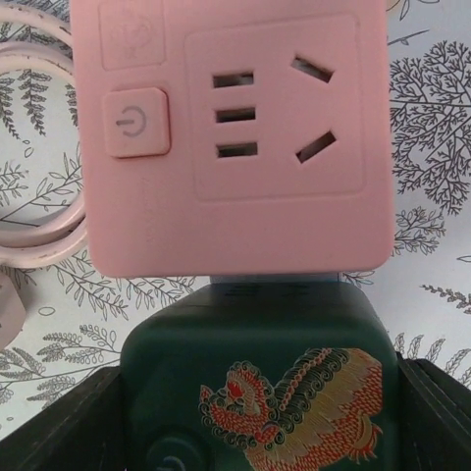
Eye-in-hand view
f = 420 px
- Move the end effector until it points at the pink socket cube at (233, 87) — how far in each direction, sideways and vertical? Roughly is fine.
- Adjust 1 centimetre left and 6 centimetres up.
- How far are the fingers' ends from the dark green socket cube at (259, 363)? Roughly is fine.
- 2 centimetres away.
